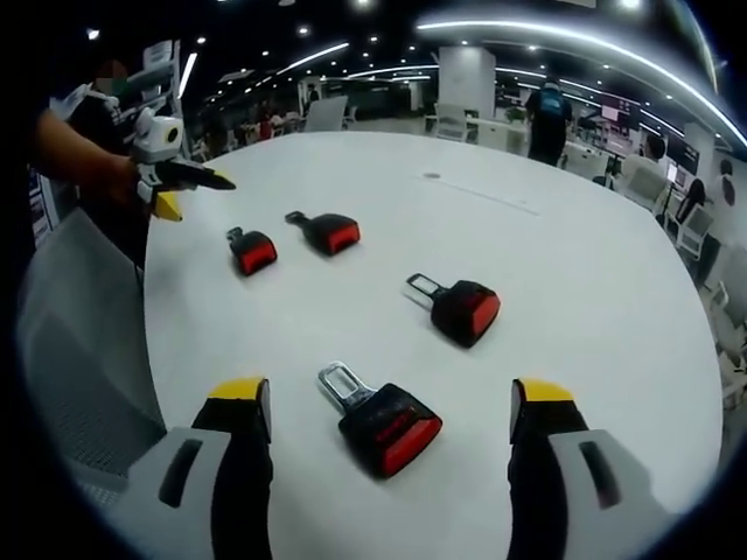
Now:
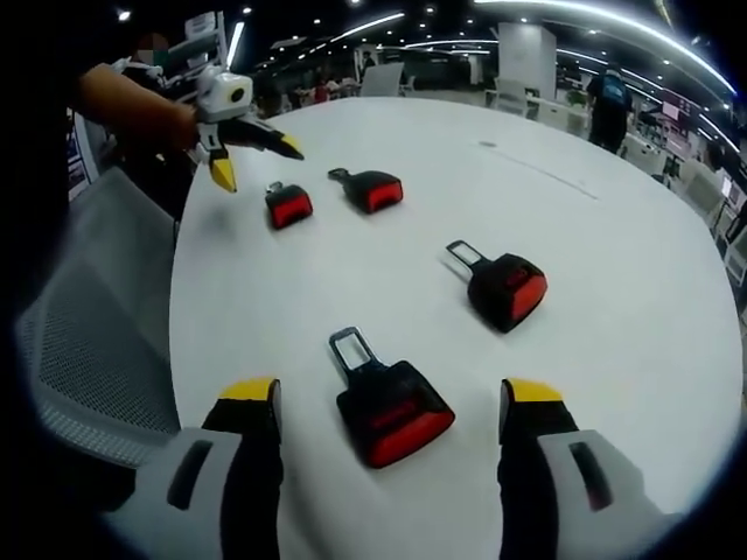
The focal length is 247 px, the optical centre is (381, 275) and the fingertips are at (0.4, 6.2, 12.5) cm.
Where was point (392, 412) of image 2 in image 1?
[389, 426]
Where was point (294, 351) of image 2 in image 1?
[287, 391]
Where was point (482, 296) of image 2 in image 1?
[444, 319]
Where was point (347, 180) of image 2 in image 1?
[306, 224]
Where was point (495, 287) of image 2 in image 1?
[455, 310]
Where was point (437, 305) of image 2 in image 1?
[405, 332]
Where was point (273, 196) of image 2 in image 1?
[237, 243]
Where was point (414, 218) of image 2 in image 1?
[373, 256]
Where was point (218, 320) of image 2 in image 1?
[205, 368]
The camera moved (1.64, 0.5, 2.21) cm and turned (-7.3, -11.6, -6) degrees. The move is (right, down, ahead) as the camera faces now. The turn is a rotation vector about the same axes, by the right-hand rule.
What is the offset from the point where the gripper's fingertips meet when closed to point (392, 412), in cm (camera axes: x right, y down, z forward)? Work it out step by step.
In image 1: (389, 426)
Lens distortion: too large to triangulate
Estimated depth ≈ 10.4 cm
Right of the camera ≈ 0.5 cm
Down from the camera ≈ 6.5 cm
Offset = (right, down, depth) - fingertips = (0.5, 6.5, 10.4) - (0.4, 6.2, 12.5) = (0.1, 0.3, -2.1) cm
Would the fingertips close on that exact spot? yes
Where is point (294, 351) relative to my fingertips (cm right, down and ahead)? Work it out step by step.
In image 1: (287, 391)
Lens distortion: too large to triangulate
Estimated depth ≈ 16.1 cm
Right of the camera ≈ -6.1 cm
Down from the camera ≈ 5.4 cm
Offset = (right, down, depth) - fingertips = (-6.1, 5.4, 16.1) - (0.4, 6.2, 12.5) = (-6.5, -0.8, 3.6) cm
Would the fingertips close on that exact spot? no
